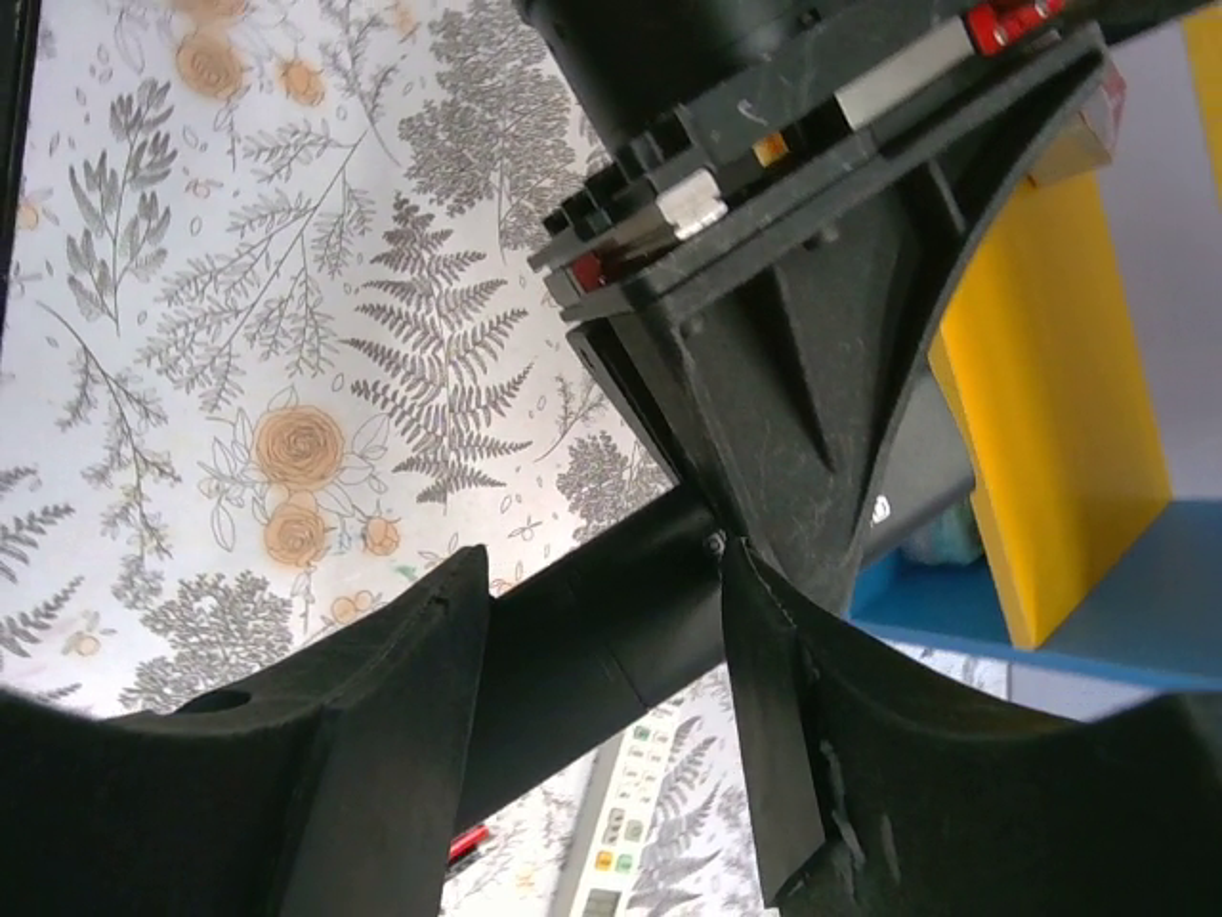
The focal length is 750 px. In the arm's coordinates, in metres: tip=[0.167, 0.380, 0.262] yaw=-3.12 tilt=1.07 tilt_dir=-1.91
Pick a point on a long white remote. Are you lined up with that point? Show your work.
Long white remote: at (631, 765)
Spot straight below the gripper: (604, 563)
Gap right in the image ≈ 0.159 m
Gap up in the image ≈ -0.123 m
Image right, in the arm's axes = (cos(yaw), sin(yaw)) = (cos(-3.12), sin(-3.12)) = (-1.000, -0.022)
Image up, in the arm's axes = (-sin(yaw), cos(yaw)) = (0.022, -1.000)
Move = gap right · image right + gap up · image up = 0.159 · (-1.000, -0.022) + (-0.123) · (0.022, -1.000) = (-0.162, 0.120) m
Goal = tip + move = (0.167, 0.380) + (-0.162, 0.120) = (0.005, 0.500) m
Length of the move = √((-0.162)² + 0.120²) = 0.202 m
Lined up (within 0.02 m)? 0.202 ≥ 0.02, so no
